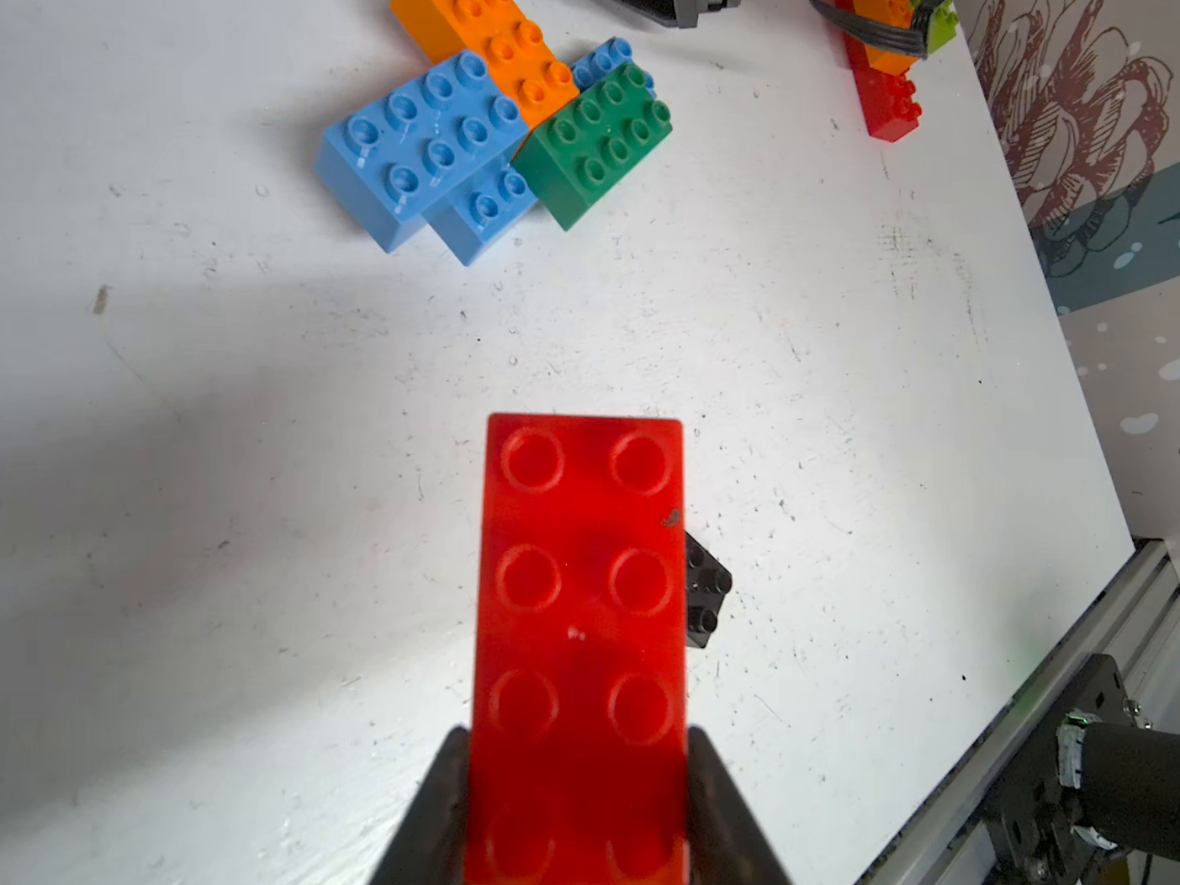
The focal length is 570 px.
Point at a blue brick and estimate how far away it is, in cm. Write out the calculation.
Location: (410, 146)
Edge pixels: (342, 204), (493, 82)
Span in the image = sqrt((493 - 342)^2 + (204 - 82)^2) = 194 px
Physical span: about 6.9 cm
Distance from the camera = focal length * physical span / span in the image = 570 * 6.9 / 194 = 20.3 cm
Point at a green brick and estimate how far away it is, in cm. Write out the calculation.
Location: (590, 143)
Edge pixels: (564, 108), (625, 173)
Span in the image = sqrt((625 - 564)^2 + (173 - 108)^2) = 89 px
Physical span: about 3.3 cm
Distance from the camera = focal length * physical span / span in the image = 570 * 3.3 / 89 = 21.1 cm
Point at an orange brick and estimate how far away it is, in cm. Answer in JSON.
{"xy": [455, 7], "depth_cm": 20.9}
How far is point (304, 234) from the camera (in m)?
0.189
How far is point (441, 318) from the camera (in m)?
0.209
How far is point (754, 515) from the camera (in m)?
0.271
